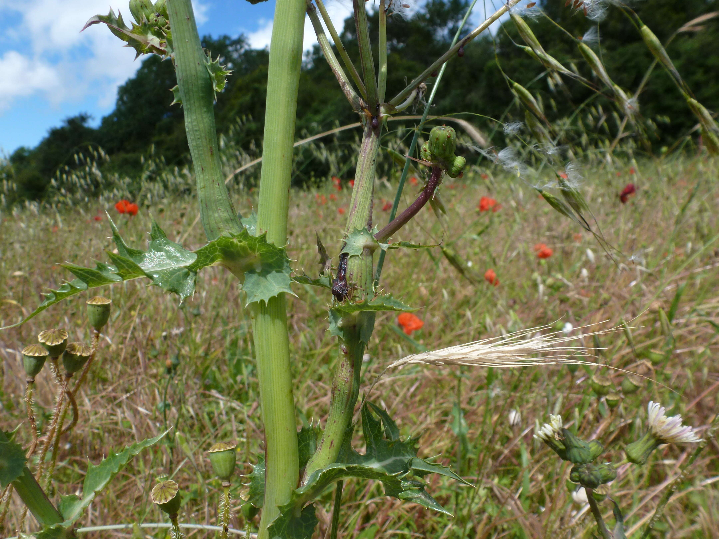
Measured end to end, the flower bud cluster seen at column 443, row 151 is approximately 2 cm.
The dried poppy capsule seen at column 223, row 459 and the glossy green leaf seen at column 99, row 479 are 5 cm apart.
The real-world width of the dried poppy capsule seen at column 223, row 459 is close to 1 cm.
